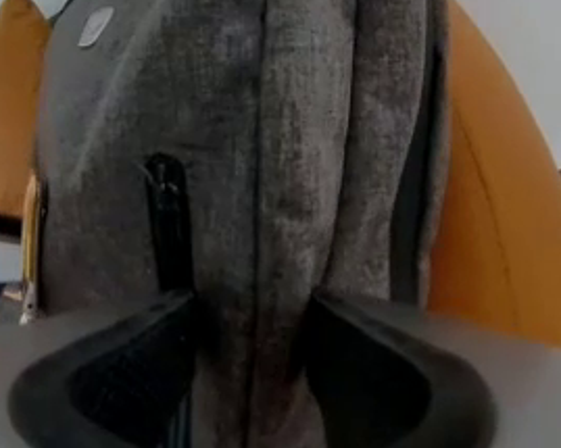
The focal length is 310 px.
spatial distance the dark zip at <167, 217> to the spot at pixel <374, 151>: 3in
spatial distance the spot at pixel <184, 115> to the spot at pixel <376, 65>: 3in
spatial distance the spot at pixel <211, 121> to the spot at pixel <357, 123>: 2in
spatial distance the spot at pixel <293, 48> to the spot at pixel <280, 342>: 4in
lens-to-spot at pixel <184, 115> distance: 4in
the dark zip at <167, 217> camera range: 4in
